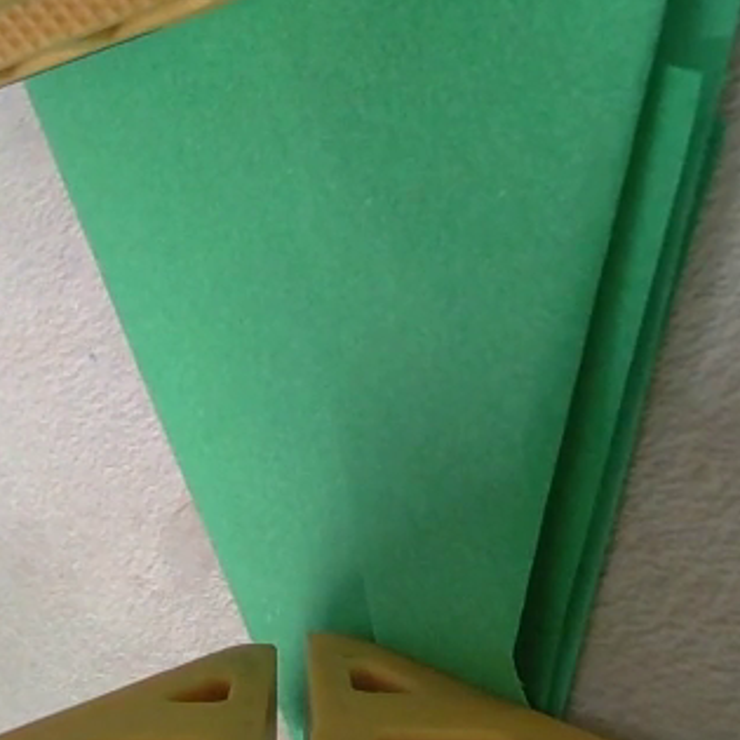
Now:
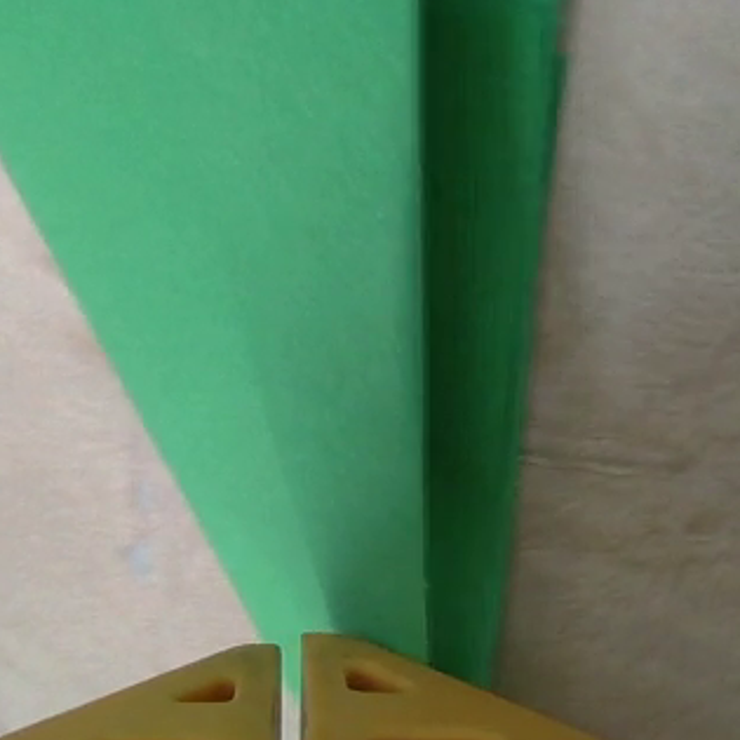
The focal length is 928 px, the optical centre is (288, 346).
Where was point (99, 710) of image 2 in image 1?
on the gripper
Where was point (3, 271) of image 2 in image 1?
hidden
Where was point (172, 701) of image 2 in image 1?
on the gripper
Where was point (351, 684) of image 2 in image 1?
on the gripper
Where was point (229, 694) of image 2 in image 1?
on the gripper
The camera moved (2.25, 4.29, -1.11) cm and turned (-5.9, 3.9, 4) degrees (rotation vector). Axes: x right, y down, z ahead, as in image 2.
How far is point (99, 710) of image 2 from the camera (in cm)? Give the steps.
Match in image 1: it moves with the camera, so can't triangulate
Estimated depth: about 7.5 cm
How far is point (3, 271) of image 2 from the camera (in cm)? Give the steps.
Match in image 1: hidden, so can't triangulate
Estimated depth: about 13.2 cm
